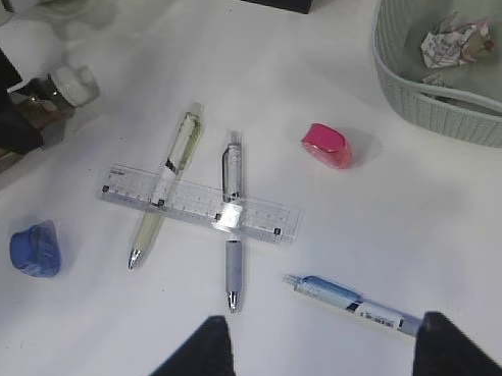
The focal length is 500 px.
If you counted objects on each side of the photo's vertical midline, which side's count, left or right, would leave out the pink sharpener at (328, 145)?
left

If a marble started at the pink sharpener at (328, 145) and rolled straight toward the left edge of the photo, would it cross the photo's centre line?
yes

